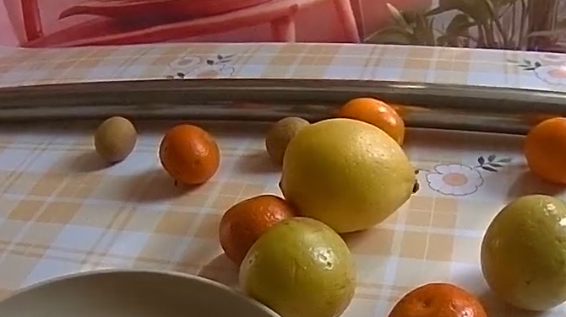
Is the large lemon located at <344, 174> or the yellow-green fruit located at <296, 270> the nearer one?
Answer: That's the yellow-green fruit.
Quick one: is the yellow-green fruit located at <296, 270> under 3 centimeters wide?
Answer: no
